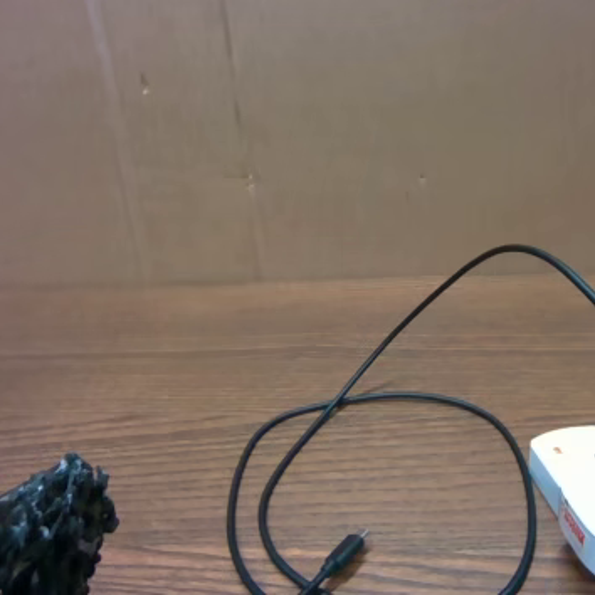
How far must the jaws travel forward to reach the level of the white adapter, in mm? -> 177 millimeters more.
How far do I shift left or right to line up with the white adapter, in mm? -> Approximately 123 millimeters right.
